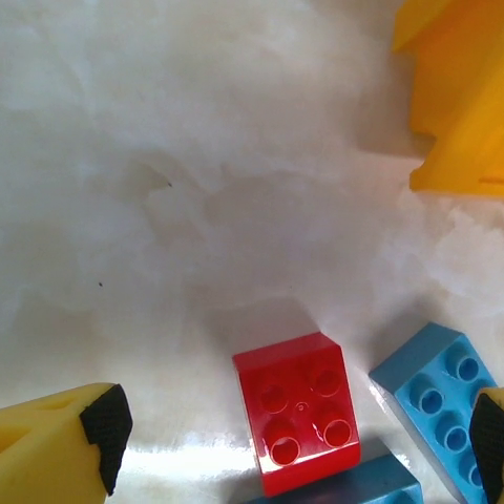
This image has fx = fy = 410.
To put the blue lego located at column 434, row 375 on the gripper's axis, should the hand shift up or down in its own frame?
Down.
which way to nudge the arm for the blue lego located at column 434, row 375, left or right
Right.
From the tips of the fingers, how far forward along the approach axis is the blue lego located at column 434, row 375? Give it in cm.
About 3.3 cm.
